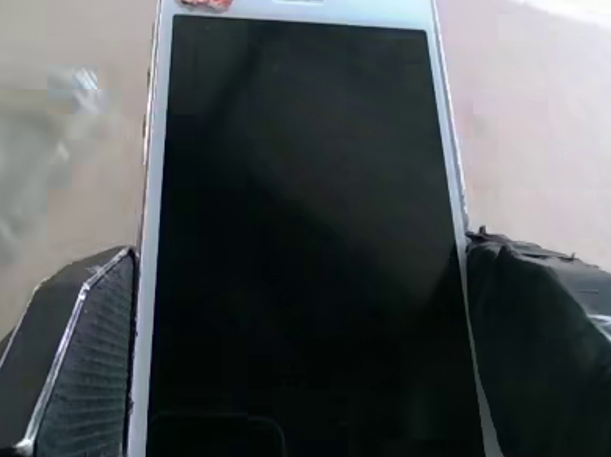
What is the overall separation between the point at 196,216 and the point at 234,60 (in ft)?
0.110

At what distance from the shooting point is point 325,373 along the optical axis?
9.5 cm

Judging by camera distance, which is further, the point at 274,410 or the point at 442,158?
the point at 442,158

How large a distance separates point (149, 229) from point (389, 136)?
0.152ft

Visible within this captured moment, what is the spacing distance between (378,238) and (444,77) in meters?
0.039

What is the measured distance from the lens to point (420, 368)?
9.7cm

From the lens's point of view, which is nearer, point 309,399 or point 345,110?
point 309,399

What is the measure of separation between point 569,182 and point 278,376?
3.98 inches

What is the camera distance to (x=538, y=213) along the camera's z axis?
154 mm

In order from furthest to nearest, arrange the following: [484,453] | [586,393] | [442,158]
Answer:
[442,158]
[484,453]
[586,393]

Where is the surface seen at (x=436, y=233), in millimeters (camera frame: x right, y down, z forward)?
(22, 1, 106)

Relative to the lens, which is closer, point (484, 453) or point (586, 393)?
point (586, 393)

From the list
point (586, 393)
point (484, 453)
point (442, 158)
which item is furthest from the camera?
point (442, 158)

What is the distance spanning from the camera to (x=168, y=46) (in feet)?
0.378

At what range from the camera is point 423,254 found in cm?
10.4

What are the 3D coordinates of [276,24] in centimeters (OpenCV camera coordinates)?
(-0.6, -4.0, 12.0)

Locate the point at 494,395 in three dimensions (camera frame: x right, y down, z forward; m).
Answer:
(0.027, 0.024, 0.091)

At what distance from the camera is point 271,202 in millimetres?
105

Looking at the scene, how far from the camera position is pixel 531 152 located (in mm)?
164

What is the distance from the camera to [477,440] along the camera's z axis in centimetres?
9.2

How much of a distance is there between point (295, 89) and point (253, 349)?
49 millimetres

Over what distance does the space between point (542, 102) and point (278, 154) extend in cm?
9.6

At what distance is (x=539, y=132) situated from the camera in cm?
16.7
